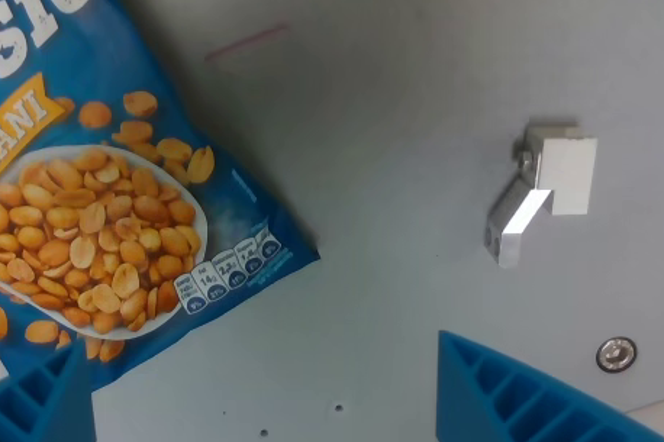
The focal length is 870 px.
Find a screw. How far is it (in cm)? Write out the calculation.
Position in the image: (616, 355)
Edges: (596, 355), (637, 355)
Apparent span = 637 − 596 = 41 px
Actual span ≈ 1.8 cm
Distance = focal length × actual span ÷ apparent span = 870 × 1.8 ÷ 41 = 38.2 cm
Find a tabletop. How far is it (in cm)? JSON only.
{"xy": [411, 270], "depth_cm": 37.1}
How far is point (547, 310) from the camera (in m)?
0.380
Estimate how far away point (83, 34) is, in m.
0.297
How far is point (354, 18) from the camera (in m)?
0.326
